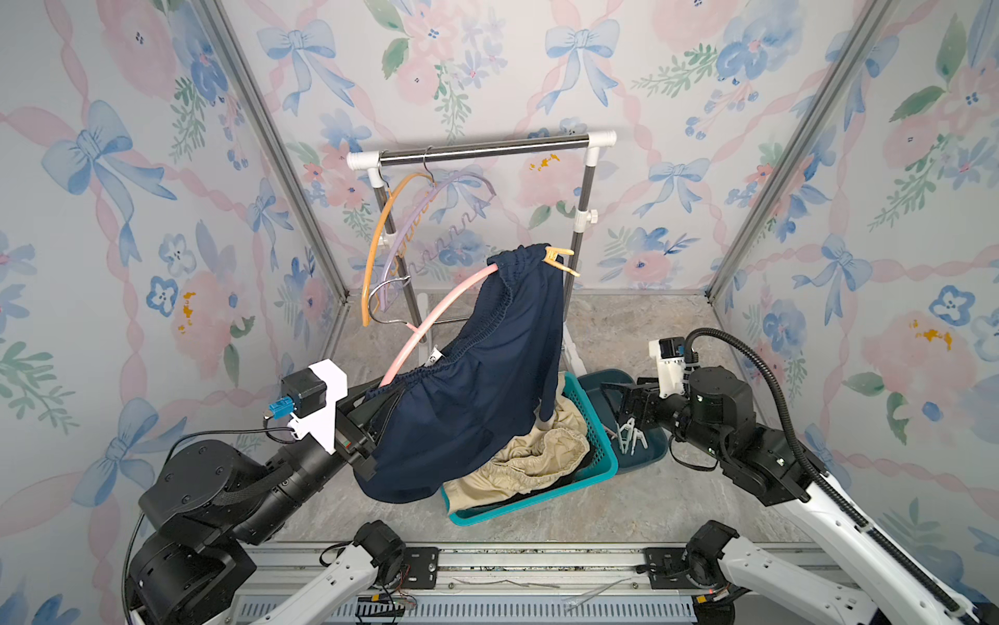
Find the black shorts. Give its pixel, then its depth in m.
(588, 463), 0.815 m
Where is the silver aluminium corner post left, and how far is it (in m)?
(298, 191), 0.973 m
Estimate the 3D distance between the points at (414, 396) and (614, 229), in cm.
83.5
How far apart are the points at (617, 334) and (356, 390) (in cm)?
86.6
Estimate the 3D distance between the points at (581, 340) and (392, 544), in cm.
70.3
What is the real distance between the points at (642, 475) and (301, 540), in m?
0.738
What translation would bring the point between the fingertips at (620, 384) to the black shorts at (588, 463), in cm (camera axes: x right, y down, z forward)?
-3.4, 18.1, 11.7
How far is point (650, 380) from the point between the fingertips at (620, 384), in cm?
5.3
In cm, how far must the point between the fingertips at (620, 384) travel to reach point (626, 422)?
9.4
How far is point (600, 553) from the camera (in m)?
0.792
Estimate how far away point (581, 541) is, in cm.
79.5
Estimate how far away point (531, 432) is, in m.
0.790
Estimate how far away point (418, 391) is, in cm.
49.3
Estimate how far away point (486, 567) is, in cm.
77.4
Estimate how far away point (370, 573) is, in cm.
62.1
